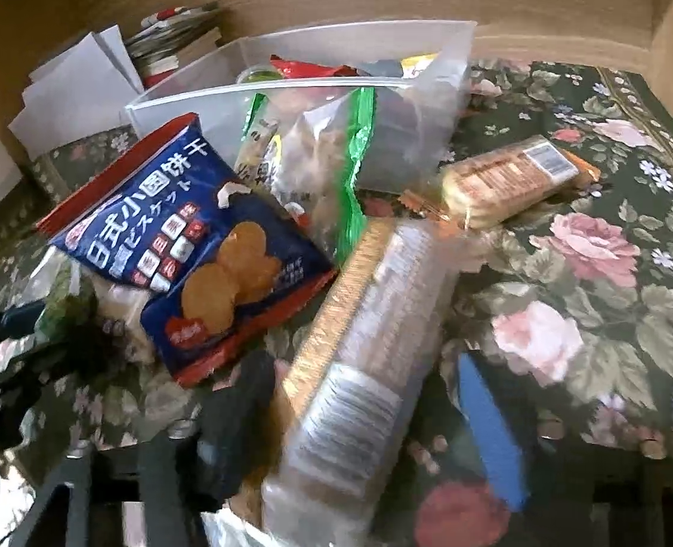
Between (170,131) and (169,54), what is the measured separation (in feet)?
0.908

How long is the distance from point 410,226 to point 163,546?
0.118 metres

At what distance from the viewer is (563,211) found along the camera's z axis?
0.555 ft

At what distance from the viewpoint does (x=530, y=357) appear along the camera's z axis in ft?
0.376

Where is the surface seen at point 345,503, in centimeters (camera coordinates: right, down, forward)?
(0.1, 5.7, 7.8)

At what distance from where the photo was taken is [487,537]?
77 mm

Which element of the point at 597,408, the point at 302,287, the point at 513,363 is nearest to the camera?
the point at 597,408

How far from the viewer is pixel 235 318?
0.472 ft

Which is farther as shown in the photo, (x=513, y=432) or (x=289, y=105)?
(x=289, y=105)

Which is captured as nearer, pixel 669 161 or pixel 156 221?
pixel 156 221

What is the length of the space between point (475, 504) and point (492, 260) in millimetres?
107

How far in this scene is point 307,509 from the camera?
0.252 feet

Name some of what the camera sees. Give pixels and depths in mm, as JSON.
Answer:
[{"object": "long biscuit sleeve", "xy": [375, 326], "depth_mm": 105}]

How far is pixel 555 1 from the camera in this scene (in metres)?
0.248

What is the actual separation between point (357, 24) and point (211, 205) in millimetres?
241

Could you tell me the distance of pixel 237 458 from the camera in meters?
0.075

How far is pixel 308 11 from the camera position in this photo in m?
0.347

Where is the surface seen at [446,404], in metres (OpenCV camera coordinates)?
(0.036, 0.044, 0.113)
